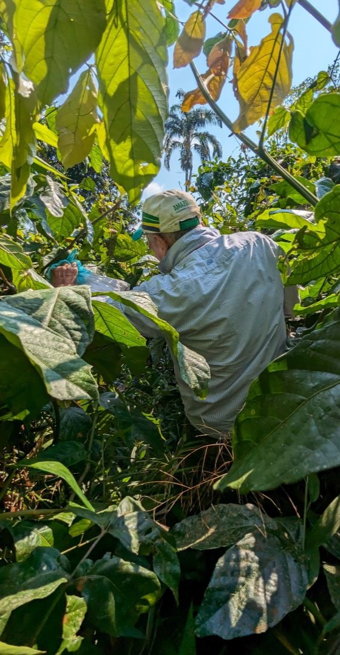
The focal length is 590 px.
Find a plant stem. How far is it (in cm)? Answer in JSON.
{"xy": [253, 144], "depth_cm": 81.5}
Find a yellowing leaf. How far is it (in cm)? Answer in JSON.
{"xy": [22, 139], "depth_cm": 69.6}
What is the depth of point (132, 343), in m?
1.176
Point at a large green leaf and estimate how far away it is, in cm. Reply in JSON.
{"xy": [180, 352], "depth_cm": 101.9}
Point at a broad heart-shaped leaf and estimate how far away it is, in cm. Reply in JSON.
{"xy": [264, 75], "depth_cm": 75.6}
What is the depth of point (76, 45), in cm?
64.4
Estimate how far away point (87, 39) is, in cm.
64.5
